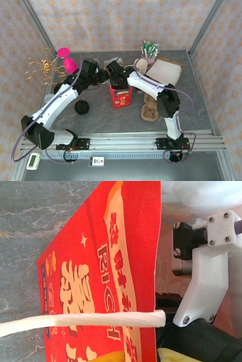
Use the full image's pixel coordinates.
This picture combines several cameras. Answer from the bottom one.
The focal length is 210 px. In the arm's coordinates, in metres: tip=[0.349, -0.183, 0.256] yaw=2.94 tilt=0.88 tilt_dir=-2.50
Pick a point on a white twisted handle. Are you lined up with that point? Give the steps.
White twisted handle: at (78, 321)
Where the gripper would land if lowered vertically: (91, 347)
Gap right in the picture: about -0.027 m
Gap up in the picture: about 0.018 m
Picture right, in the arm's axes = (cos(yaw), sin(yaw)) = (cos(2.94), sin(2.94)) = (-0.980, 0.200)
Picture up, in the arm's axes = (-sin(yaw), cos(yaw)) = (-0.200, -0.980)
Move = gap right * picture right + gap up * picture up = -0.027 * (-0.980, 0.200) + 0.018 * (-0.200, -0.980) = (0.023, -0.023) m
Target = tip + move = (0.349, -0.183) + (0.023, -0.023) = (0.372, -0.206) m
Length of the move = sqrt(0.023^2 + (-0.023)^2) = 0.033 m
Lined up (within 0.02 m)? 0.033 >= 0.02, so no
